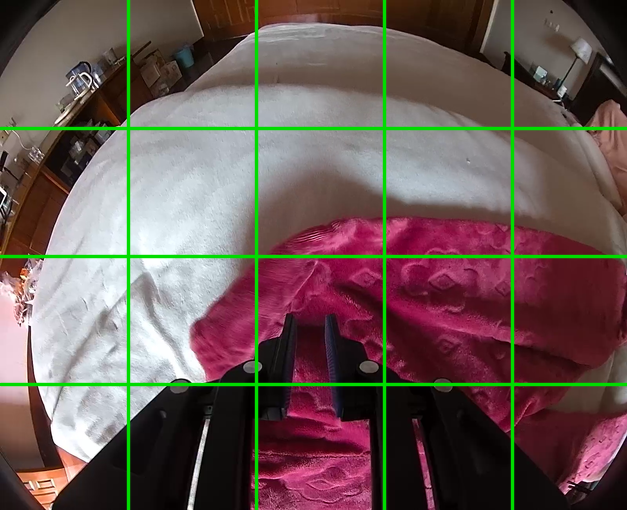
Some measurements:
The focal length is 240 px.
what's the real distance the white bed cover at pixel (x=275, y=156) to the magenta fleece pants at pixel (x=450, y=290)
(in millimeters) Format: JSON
{"estimate_mm": 236}
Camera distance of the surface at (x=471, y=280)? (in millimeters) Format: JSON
{"estimate_mm": 205}
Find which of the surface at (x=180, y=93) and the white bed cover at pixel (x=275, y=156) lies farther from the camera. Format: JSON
{"estimate": "surface at (x=180, y=93)"}
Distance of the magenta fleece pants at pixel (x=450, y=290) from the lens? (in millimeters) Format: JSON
{"estimate_mm": 205}
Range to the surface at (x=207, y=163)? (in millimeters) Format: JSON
{"estimate_mm": 265}
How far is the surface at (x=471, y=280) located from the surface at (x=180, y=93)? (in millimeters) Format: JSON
{"estimate_mm": 542}
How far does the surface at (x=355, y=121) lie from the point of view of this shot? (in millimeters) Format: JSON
{"estimate_mm": 265}
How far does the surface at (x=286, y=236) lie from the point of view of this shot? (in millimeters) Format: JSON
{"estimate_mm": 242}
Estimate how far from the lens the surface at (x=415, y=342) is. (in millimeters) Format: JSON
{"estimate_mm": 193}
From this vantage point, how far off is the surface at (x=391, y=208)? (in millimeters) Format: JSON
{"estimate_mm": 234}
